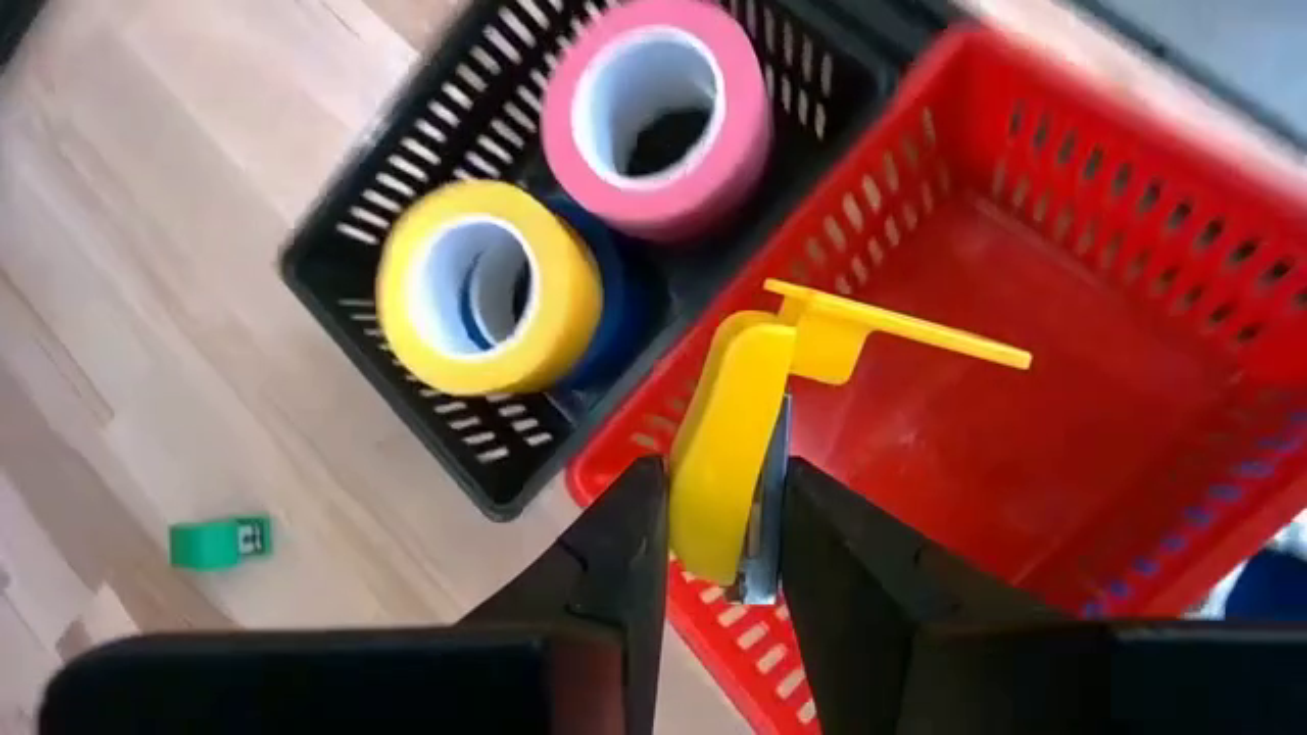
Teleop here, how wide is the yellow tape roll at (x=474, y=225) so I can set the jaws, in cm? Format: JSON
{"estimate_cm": 6.6}
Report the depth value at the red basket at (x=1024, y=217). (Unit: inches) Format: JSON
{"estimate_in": 7.3}
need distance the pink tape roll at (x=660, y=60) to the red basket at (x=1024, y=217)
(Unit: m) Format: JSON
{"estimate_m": 0.111}
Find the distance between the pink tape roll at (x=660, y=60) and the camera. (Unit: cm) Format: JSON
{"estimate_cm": 18.2}
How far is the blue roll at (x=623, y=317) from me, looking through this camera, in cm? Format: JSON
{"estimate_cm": 20.1}
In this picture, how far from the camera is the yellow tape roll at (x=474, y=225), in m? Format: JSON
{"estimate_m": 0.188}
